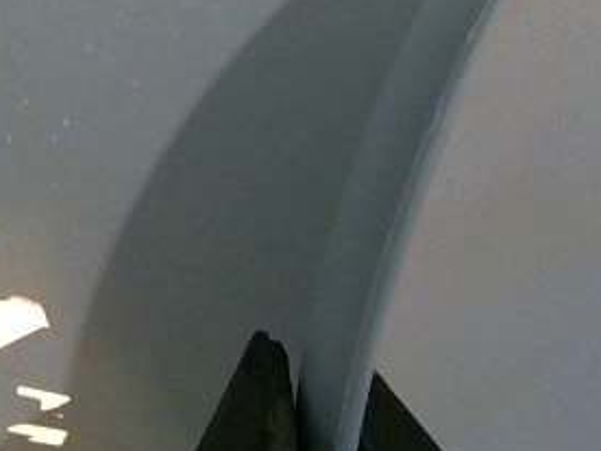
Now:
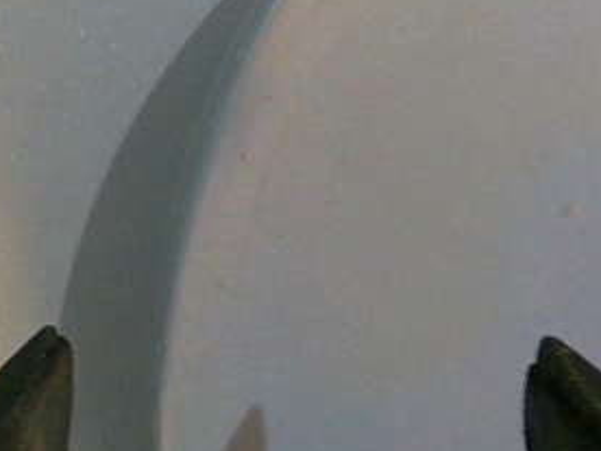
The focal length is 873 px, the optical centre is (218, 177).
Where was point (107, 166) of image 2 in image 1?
[235, 47]
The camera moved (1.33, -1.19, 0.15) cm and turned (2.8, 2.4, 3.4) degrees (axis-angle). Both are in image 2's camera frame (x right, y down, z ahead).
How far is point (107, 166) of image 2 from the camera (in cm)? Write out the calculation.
Match in image 1: (235, 47)
Lens distortion: small
With the camera's turn undone = (235, 47) rotated by (-2.8, -2.4, -3.4) degrees = (192, 91)
Parallax in x = 192 - 107 = 85 px
Pixels from centre = 192 - 218 = -26 px
Depth = (focal length * move right - pixels from centre * move ahead) / parallax = (873 * 1.33 - (-26) * 0.15) / 85 = (1161.09 - (-3.9)) / 85 = 1164.99 / 85 = 13.7 cm
